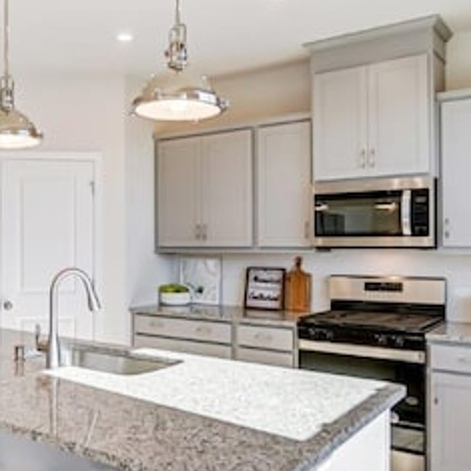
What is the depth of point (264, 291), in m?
4.598
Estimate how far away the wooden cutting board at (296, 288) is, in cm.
443.0
